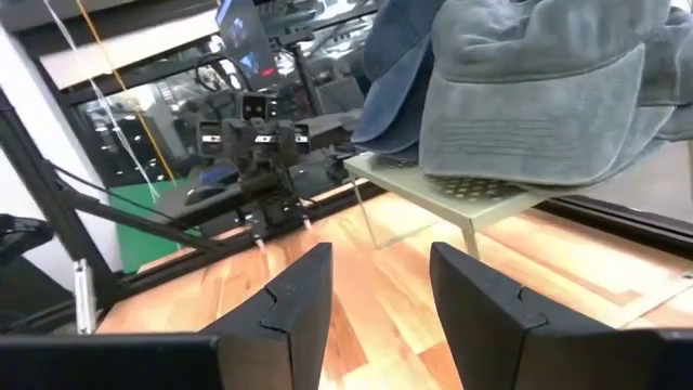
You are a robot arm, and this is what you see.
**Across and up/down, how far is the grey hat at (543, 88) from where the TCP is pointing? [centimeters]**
Approximately 12.0 cm right and 4.0 cm up.

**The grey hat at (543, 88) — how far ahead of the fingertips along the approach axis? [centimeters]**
That'd be 15.7 cm.

